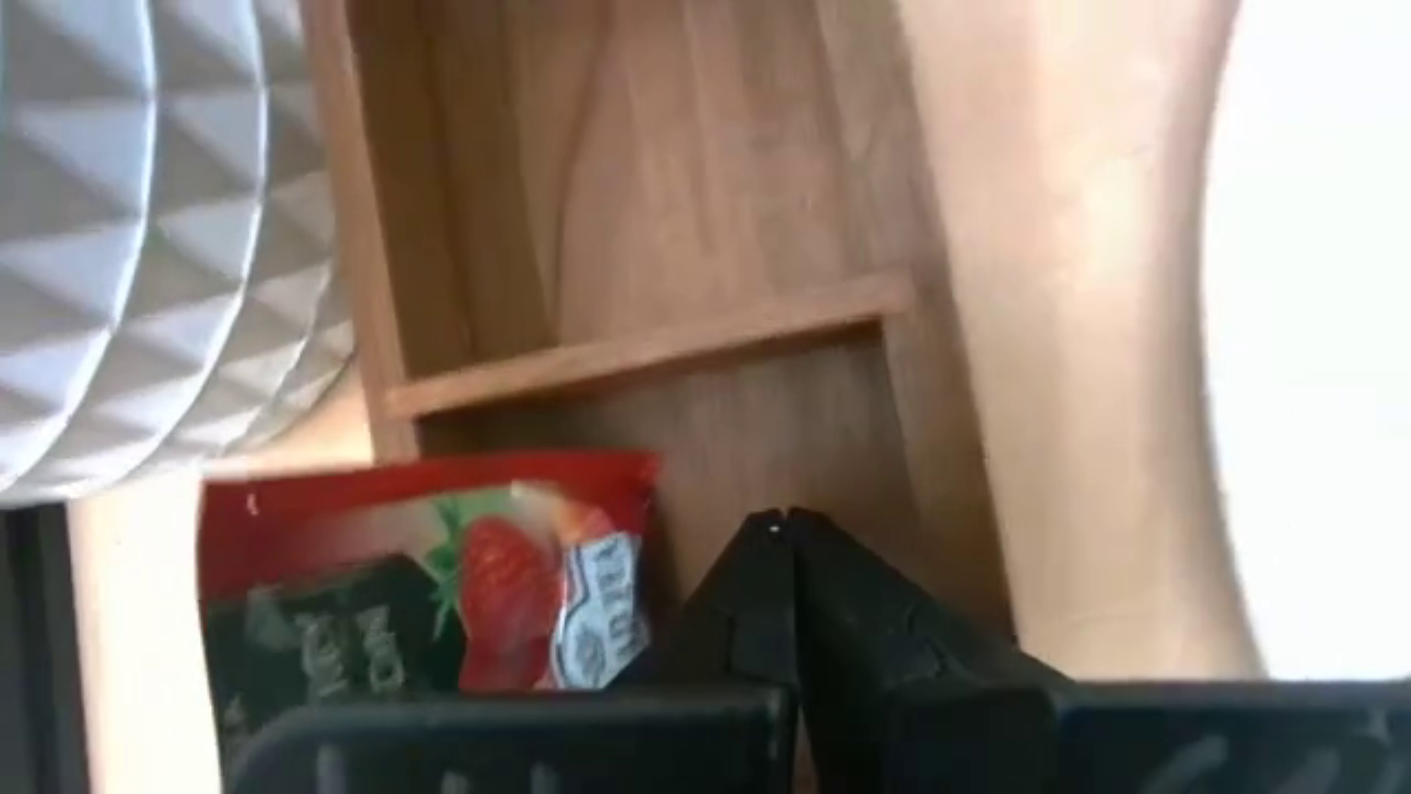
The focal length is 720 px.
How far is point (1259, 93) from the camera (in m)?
0.101
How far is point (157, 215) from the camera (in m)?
0.107
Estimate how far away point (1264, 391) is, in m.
0.102
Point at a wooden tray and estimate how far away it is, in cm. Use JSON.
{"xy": [640, 239], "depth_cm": 12.7}
